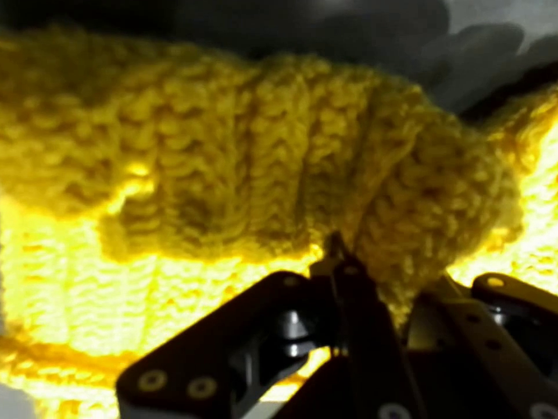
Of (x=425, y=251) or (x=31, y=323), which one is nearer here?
(x=425, y=251)

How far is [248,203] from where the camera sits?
0.135 meters

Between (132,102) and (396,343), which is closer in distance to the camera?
(396,343)

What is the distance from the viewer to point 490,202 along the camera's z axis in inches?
4.96

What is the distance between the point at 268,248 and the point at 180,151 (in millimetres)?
46

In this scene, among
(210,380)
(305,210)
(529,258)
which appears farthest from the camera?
(529,258)

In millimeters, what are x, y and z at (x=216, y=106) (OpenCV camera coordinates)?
(-17, -29, 118)

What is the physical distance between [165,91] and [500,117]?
0.120m

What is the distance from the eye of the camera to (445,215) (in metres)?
0.124

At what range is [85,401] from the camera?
17.4cm

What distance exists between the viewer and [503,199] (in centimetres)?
12.9

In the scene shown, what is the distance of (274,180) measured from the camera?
132 millimetres

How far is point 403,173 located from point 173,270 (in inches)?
3.25

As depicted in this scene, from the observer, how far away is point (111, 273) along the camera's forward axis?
0.478ft

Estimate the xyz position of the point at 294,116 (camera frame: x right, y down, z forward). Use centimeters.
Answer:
(0.5, -2.7, 12.4)

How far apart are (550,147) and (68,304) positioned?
0.181m

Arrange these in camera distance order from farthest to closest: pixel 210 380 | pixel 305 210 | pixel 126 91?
1. pixel 305 210
2. pixel 126 91
3. pixel 210 380

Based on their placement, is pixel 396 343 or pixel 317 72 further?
pixel 317 72

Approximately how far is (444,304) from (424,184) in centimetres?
3.9

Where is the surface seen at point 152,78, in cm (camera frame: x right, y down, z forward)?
(-3.3, -3.5, 11.4)

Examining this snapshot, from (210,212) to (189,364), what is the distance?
2.10 inches

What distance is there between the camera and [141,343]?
165 mm

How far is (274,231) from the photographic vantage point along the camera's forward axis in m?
0.143
